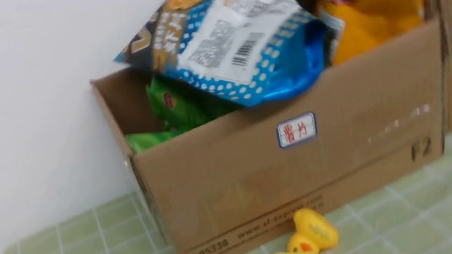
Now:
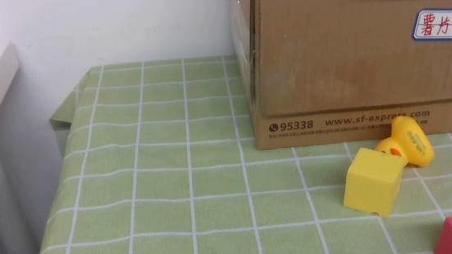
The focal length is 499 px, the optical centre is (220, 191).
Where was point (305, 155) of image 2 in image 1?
out of view
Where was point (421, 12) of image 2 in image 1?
[279, 126]
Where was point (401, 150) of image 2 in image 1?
[310, 241]
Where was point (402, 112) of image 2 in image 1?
[300, 204]
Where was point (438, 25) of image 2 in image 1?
[297, 130]
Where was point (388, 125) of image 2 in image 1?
[292, 219]
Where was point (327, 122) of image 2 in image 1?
[239, 236]
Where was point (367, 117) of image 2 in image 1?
[271, 218]
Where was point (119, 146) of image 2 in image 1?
out of view
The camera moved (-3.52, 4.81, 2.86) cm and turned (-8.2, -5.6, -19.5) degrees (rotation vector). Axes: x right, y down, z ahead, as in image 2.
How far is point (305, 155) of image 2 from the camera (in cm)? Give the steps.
Same point in image 1: out of view, so can't triangulate
Estimated depth ≈ 44.7 cm
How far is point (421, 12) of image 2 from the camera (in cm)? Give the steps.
Same point in image 1: (279, 126)
Lens distortion: small
With the camera's turn undone = (279, 126) rotated by (8.2, 5.6, 19.5) degrees = (362, 84)
Disparity in y = 84 − 12 = 72 px
Pixels from centre = 84 − 191 = -107 px
Depth = (focal length × move down − pixels from centre × move ahead) ÷ disparity = (499 × 4.81 − (-107) × 2.86) ÷ 72 = (2400.19 − (-306.02)) ÷ 72 = 2706.21 ÷ 72 = 37.6 cm
